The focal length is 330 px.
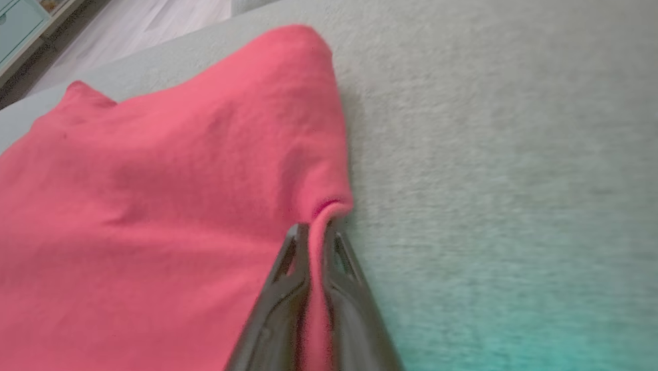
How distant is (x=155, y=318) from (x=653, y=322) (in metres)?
0.13

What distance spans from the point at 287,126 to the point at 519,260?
7.7 cm

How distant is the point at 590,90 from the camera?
11.1 centimetres

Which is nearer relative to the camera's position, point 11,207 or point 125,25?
point 11,207

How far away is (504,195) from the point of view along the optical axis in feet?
0.32

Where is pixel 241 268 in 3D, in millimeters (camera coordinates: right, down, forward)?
(-26, 25, 95)

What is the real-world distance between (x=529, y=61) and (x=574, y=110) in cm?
2.9

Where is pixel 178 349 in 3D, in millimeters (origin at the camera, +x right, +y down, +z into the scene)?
(-43, 47, 88)

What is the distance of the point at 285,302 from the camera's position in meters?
0.07

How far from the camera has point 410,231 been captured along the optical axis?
0.331ft

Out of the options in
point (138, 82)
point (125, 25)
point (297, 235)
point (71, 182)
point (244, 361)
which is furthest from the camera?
point (125, 25)

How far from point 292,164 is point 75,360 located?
0.09 m

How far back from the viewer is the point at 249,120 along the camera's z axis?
10.7 centimetres

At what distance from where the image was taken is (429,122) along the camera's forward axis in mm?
124

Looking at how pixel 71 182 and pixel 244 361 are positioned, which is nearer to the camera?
pixel 244 361

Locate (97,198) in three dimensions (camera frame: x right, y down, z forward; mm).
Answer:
(-78, 4, 106)

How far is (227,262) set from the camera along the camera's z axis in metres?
0.10

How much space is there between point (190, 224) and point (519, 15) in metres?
0.16

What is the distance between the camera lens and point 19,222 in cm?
11.4

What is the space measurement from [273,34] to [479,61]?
81 millimetres

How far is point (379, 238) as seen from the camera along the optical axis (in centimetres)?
10.3

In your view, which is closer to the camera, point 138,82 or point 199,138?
point 199,138

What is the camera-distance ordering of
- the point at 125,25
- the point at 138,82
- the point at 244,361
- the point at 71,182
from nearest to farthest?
the point at 244,361 < the point at 71,182 < the point at 138,82 < the point at 125,25
